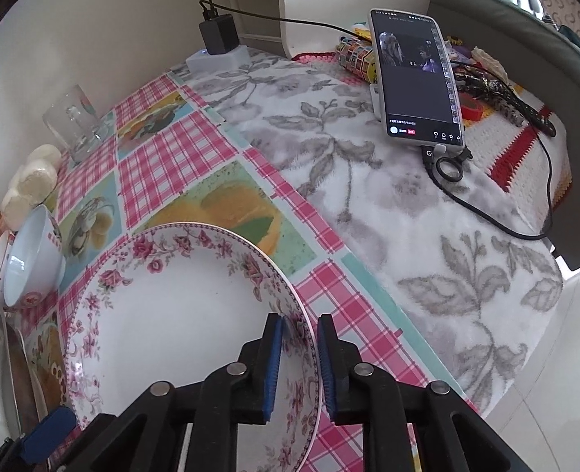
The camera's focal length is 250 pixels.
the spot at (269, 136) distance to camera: 22.1 centimetres
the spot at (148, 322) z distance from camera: 14.4 centimetres
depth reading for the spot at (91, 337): 13.1 centimetres
